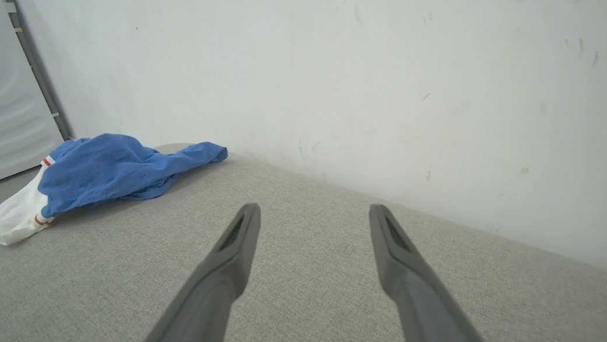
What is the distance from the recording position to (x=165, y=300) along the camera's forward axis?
0.243 meters

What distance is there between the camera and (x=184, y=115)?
0.825m

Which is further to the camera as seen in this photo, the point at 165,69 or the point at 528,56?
the point at 165,69

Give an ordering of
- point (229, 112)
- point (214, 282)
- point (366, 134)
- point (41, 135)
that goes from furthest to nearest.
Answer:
point (41, 135)
point (229, 112)
point (366, 134)
point (214, 282)

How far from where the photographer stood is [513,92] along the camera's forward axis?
1.161 ft

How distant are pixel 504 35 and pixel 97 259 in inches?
20.45

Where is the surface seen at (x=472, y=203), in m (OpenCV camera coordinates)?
(0.268, 0.051, 0.439)

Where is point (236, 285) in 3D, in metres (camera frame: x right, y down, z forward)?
(-0.020, 0.035, 0.085)

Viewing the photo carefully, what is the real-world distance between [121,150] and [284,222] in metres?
0.246

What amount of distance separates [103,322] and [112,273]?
0.195ft

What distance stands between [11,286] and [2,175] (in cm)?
140.4

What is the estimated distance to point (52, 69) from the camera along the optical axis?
1.271 meters

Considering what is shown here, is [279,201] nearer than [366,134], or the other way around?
[279,201]

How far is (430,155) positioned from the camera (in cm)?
45.3

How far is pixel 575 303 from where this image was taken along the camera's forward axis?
0.707 ft

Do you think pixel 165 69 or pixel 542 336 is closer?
pixel 542 336

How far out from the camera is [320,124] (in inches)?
22.06

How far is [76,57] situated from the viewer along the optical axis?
1075mm

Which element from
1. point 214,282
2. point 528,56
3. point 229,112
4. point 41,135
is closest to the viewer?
point 214,282

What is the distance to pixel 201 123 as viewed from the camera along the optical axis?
2.612ft

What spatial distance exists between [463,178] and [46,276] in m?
0.537

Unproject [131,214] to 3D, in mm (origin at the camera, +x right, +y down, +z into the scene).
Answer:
(-217, 55, 369)

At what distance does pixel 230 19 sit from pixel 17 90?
1.254 metres
